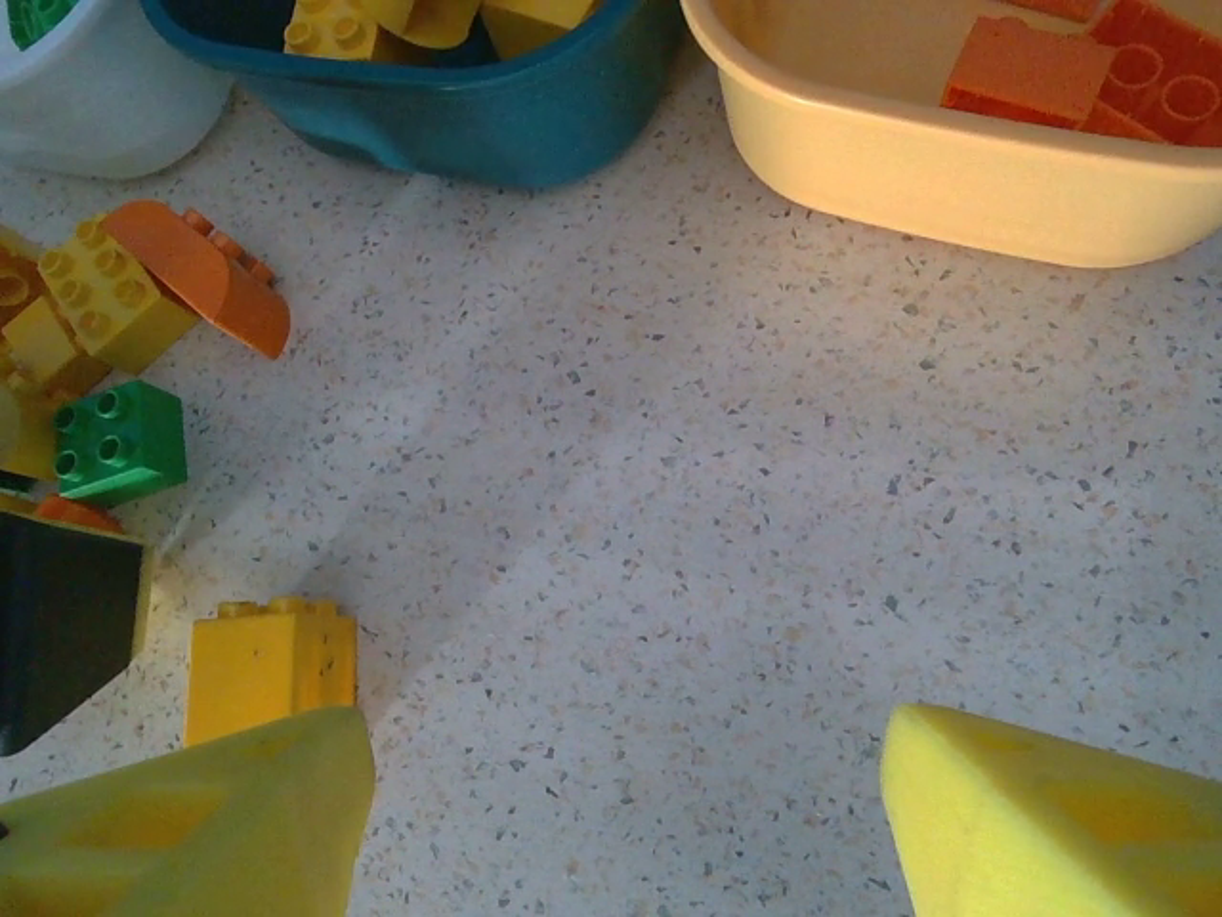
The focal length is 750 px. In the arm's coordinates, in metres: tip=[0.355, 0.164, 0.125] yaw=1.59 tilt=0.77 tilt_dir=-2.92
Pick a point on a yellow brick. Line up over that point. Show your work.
Yellow brick: at (107, 297)
Going straight down, the gripper lands at: (703, 713)
Error right in the picture ~ -0.194 m
Error up in the picture ~ 0.135 m
Picture right, in the arm's axes = (cos(yaw), sin(yaw)) = (cos(1.59), sin(1.59)) = (-0.019, 1.000)
Picture up, in the arm's axes = (-sin(yaw), cos(yaw)) = (-1.000, -0.019)
Move = error right * picture right + error up * picture up = -0.194 * (-0.019, 1.000) + 0.135 * (-1.000, -0.019) = (-0.131, -0.197) m
Goal = tip + move = (0.355, 0.164) + (-0.131, -0.197) = (0.224, -0.033) m
Length of the move = sqrt((-0.131)**2 + (-0.197)**2) = 0.237 m
Lined up before moving (within 0.02 m)? 0.237 >= 0.02, so no
